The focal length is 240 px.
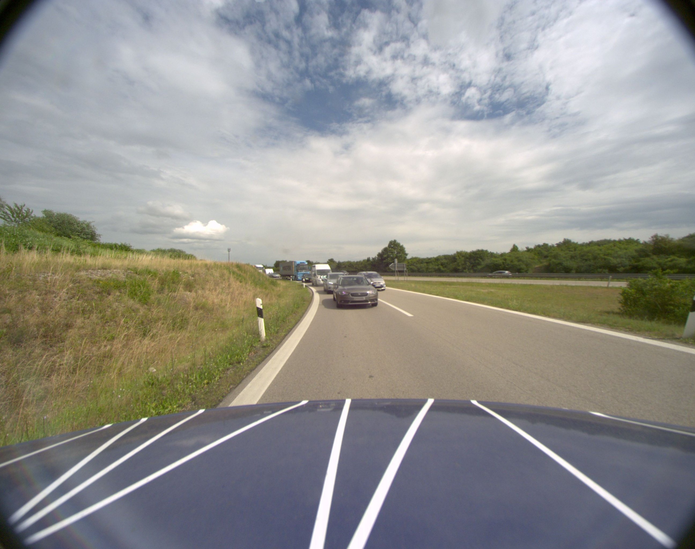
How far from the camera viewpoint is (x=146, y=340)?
6442 mm

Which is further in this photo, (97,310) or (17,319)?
(97,310)

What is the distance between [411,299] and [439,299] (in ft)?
4.96

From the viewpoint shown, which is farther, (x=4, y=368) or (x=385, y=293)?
(x=385, y=293)

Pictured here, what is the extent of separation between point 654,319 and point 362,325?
13.5 meters

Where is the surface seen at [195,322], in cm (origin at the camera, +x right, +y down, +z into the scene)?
(-535, 159, 852)

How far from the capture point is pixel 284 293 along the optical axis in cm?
2243

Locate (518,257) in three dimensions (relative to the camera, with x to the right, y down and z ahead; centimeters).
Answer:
(3852, -445, 5537)

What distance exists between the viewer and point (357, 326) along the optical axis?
764 centimetres

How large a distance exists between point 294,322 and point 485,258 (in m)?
65.2

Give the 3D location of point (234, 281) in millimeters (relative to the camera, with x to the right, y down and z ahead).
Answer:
(-8165, 324, 17428)

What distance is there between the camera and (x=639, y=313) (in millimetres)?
11533

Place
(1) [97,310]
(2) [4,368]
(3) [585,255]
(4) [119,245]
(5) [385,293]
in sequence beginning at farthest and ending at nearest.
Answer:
(3) [585,255] > (4) [119,245] > (5) [385,293] > (1) [97,310] > (2) [4,368]

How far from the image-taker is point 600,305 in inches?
634

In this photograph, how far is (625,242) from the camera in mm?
53878

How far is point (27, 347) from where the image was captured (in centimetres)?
459

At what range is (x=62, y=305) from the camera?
5.93 metres

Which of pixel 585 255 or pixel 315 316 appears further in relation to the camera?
pixel 585 255

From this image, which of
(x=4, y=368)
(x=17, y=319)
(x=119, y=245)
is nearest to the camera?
(x=4, y=368)

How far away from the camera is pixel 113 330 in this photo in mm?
6247

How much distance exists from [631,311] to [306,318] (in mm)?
15807

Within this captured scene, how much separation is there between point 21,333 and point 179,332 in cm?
307

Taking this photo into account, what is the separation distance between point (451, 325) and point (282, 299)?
13.5m
